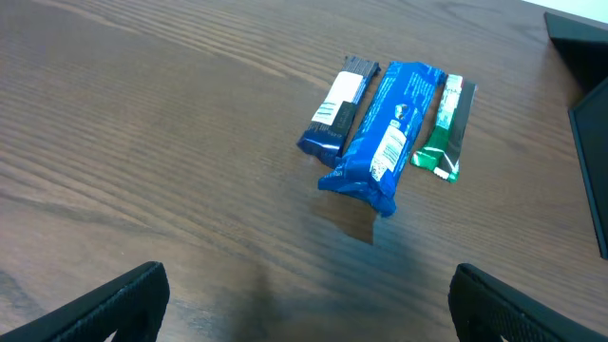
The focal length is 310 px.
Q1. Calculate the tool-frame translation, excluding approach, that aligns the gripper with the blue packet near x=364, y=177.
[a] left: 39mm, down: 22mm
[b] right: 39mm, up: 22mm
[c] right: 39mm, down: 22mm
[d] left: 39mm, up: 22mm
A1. [c]

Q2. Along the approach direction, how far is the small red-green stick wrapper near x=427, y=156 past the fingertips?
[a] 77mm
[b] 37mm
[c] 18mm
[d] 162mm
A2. [d]

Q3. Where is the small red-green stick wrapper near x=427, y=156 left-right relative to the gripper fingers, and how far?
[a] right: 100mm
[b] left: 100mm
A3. [a]

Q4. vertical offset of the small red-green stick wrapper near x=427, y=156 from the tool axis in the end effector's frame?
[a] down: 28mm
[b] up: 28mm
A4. [a]

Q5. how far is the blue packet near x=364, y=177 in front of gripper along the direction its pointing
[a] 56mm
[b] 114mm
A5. [b]

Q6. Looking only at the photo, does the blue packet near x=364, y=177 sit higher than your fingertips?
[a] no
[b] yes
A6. [b]

